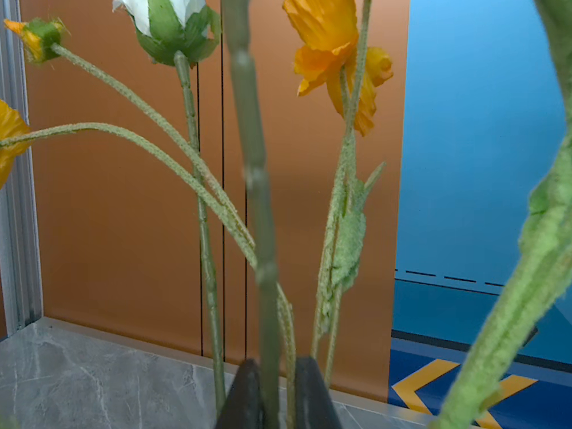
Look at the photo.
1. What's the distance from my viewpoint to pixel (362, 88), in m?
0.189 m
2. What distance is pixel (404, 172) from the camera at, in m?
0.470 m
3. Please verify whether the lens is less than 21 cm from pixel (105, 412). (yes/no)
no
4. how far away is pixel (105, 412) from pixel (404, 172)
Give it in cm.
45.0 cm
